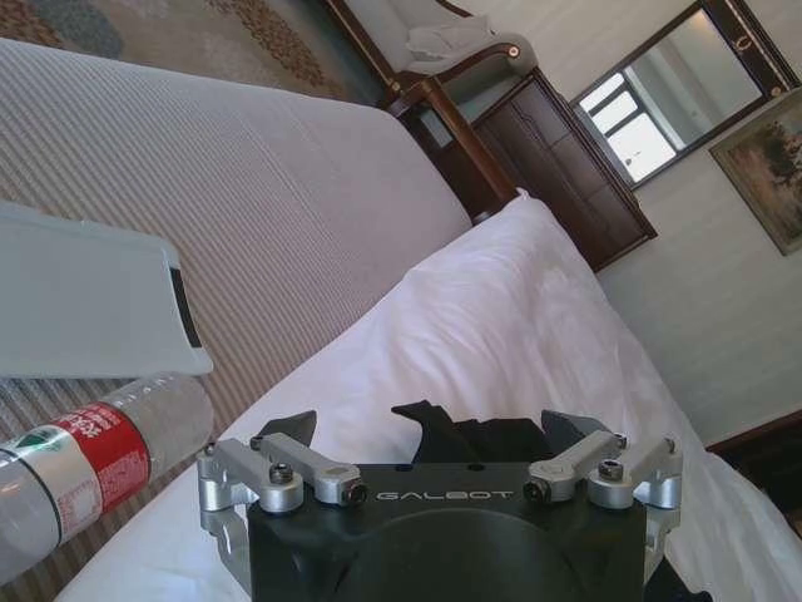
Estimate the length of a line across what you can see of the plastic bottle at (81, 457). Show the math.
Real size ≈ 5.8 cm
Edges: (56, 421), (115, 505)
Size in the image = √((115 − 56)² + (505 − 421)²) = 103 px
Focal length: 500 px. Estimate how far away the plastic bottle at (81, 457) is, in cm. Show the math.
Distance = focal length × real size ÷ size in the image = 500 × 5.8 ÷ 103 = 28.2 cm
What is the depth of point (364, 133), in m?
1.14
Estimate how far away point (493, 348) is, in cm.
50.9
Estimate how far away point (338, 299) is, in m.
0.67
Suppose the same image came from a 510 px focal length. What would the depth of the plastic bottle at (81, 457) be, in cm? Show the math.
Distance = focal length × real size ÷ size in the image = 510 × 5.8 ÷ 103 = 28.7 cm
